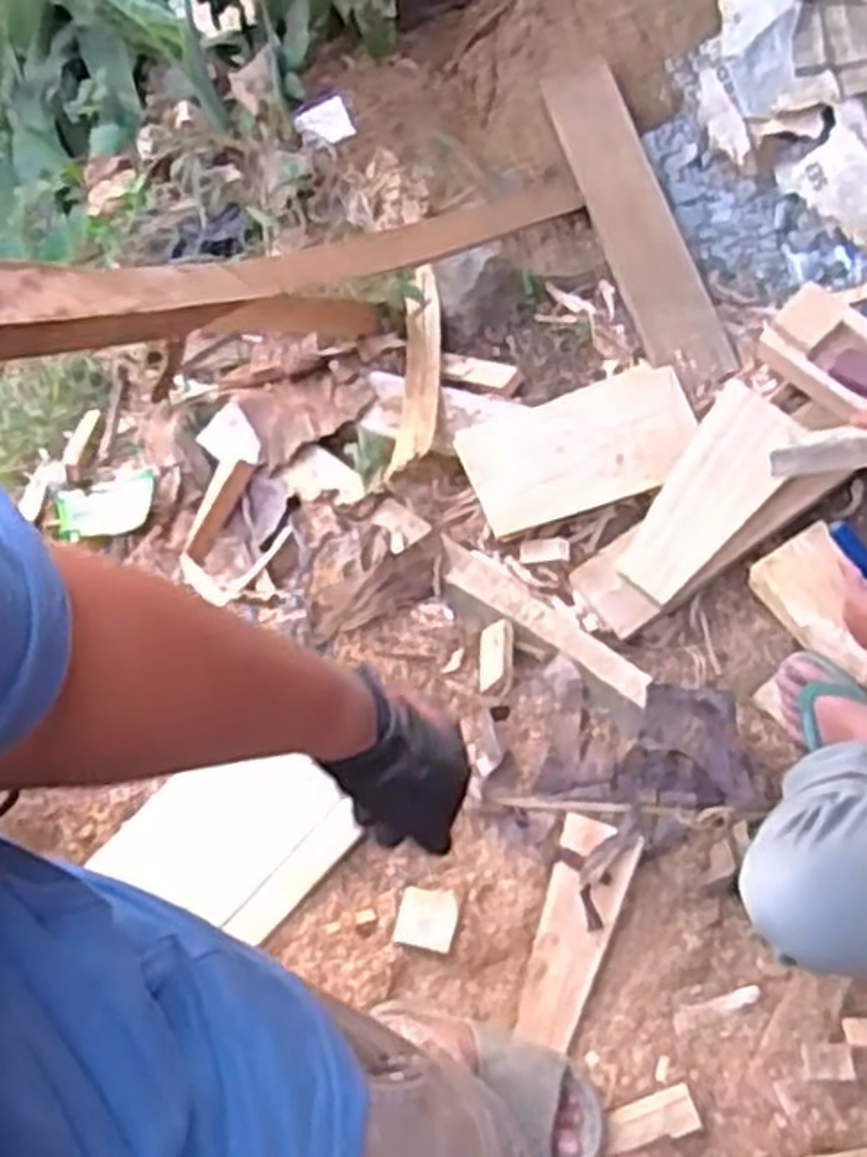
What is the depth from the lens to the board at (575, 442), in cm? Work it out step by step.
Edges: (473, 489), (694, 413)
True size parallel to the image plane ≈ 34.1 cm
Size in the image = sqrt((694 - 473)^2 + (489 - 413)^2) = 234 px
Focal length ≈ 1090 px
Depth = focal length * true size / size in the image = 1090 * 34.1 / 234 = 158.8 cm
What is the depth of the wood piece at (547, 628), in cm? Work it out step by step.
Edges: (445, 567), (647, 692)
True size parallel to the image plane ≈ 32.8 cm
Size in the image = sqrt((647 - 445)^2 + (692 - 567)^2) = 238 px
Depth = focal length * true size / size in the image = 1090 * 32.8 / 238 = 150.2 cm
